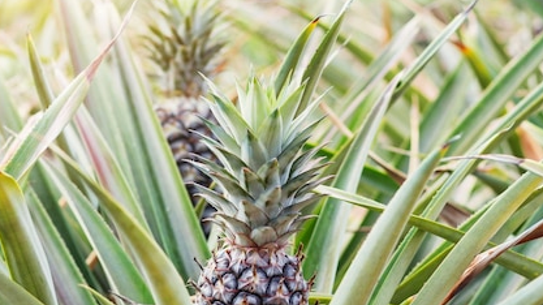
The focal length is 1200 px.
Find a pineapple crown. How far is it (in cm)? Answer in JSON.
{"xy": [261, 163], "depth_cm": 101.9}
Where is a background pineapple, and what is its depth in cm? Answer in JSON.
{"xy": [185, 69], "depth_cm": 151.5}
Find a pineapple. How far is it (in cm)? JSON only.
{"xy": [257, 249], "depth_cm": 105.0}
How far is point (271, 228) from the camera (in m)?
1.03
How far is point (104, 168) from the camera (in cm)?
119.9
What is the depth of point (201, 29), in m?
1.48
